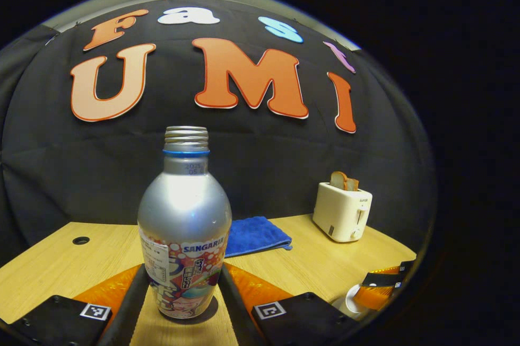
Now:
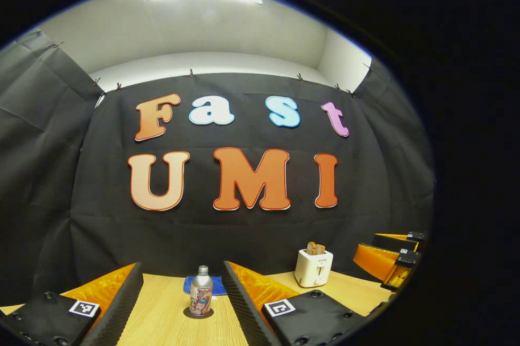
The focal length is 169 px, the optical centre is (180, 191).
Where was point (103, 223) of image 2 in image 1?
[39, 158]
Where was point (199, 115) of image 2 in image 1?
[172, 18]
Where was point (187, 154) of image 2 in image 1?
[151, 46]
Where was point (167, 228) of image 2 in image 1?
[123, 143]
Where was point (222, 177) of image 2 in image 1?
[206, 66]
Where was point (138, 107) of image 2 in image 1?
[94, 27]
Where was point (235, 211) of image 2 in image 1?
[231, 110]
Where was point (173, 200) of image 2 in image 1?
[129, 99]
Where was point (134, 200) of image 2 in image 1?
[75, 113]
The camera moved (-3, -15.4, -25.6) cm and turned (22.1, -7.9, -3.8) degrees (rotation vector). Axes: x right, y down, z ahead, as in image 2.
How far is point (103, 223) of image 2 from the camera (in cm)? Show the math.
In image 1: (39, 158)
Lens distortion: too large to triangulate
Depth ≈ 73.5 cm
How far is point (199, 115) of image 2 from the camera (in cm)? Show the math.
In image 1: (172, 18)
Lens distortion: too large to triangulate
Depth ≈ 81.1 cm
